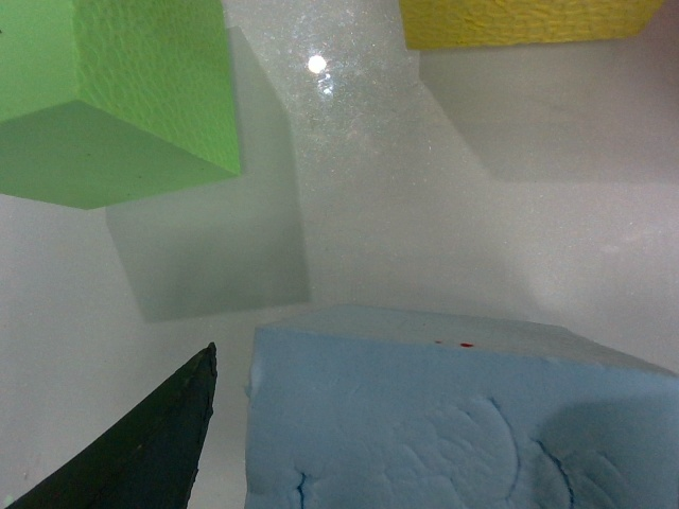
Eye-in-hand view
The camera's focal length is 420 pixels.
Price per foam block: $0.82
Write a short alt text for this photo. Three coloured blocks on a shiny pale surface
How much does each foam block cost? Each foam block costs $0.82.
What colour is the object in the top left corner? Bright green
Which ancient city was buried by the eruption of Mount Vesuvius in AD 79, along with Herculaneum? Pompeii
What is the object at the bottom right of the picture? A light blue block
